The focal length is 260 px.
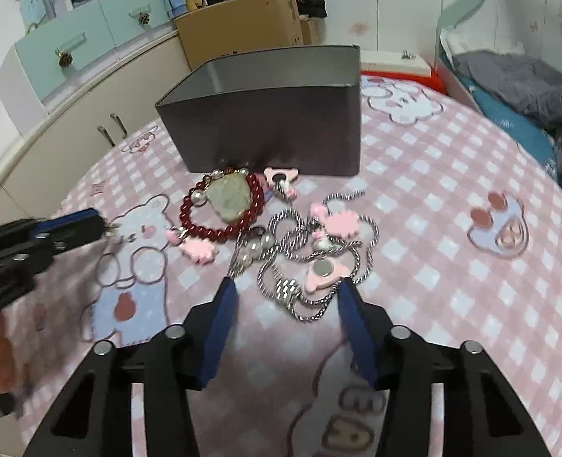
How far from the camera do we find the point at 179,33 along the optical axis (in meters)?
0.765

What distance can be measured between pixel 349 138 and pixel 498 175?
5.16 inches

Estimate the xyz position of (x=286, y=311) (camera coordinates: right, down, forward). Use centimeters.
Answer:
(0.2, 4.2, 12.5)

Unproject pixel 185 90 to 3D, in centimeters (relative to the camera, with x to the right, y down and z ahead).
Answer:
(-8.1, -11.5, 18.3)

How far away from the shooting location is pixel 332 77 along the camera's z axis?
19.4 cm

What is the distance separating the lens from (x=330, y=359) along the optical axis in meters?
0.106

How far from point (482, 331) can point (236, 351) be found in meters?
0.127

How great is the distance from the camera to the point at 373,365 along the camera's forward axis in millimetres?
68

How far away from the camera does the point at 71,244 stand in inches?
4.83

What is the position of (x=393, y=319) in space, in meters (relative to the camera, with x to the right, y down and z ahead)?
(0.054, 0.044, 0.111)

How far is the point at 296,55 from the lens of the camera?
0.185m

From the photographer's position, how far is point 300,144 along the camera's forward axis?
15.8cm

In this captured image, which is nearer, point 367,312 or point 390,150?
point 367,312

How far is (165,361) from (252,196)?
124 millimetres

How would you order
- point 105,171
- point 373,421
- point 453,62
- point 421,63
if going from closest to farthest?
point 373,421, point 105,171, point 453,62, point 421,63

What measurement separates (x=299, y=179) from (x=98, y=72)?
93.6cm

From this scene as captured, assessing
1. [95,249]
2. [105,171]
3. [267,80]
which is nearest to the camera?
[95,249]

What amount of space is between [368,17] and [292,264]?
1624 millimetres

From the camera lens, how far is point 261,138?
6.37 inches

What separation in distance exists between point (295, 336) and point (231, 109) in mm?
135

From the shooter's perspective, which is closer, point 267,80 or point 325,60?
point 325,60

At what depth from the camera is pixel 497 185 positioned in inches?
5.55

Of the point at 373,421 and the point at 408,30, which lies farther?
the point at 408,30
